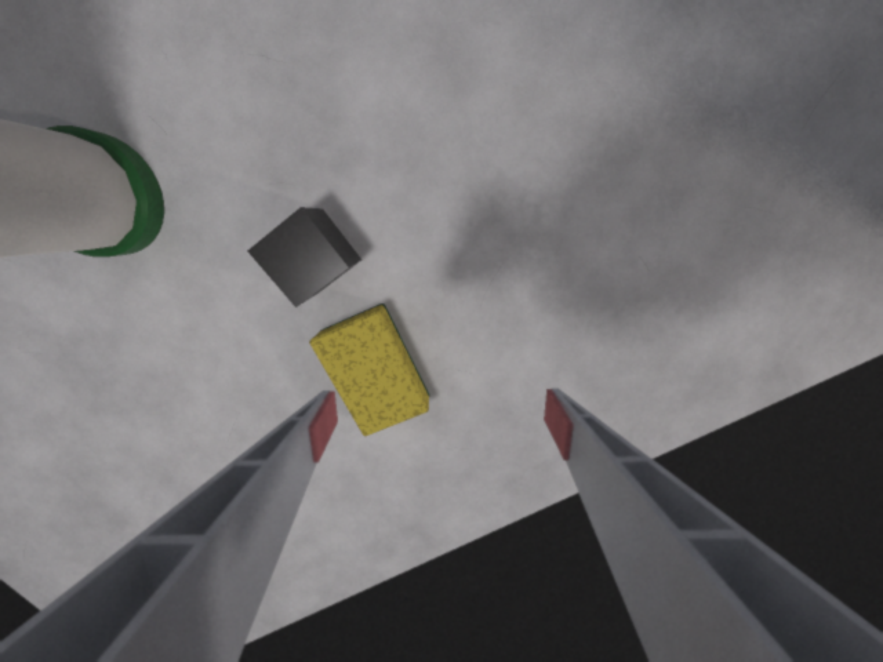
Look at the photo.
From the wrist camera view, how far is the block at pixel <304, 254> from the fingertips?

About 6.2in from the block at pixel <304, 254>.

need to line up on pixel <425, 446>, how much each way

The offset is 0.6in left and 5.6in down.

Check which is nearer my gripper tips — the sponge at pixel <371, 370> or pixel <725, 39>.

The answer is the sponge at pixel <371, 370>.

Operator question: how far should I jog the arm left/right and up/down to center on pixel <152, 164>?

Roughly 8.5in left and 4.2in up.

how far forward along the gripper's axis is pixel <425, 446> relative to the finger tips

About 6.4in along the axis.

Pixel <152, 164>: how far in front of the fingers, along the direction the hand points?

It's 6.6in.

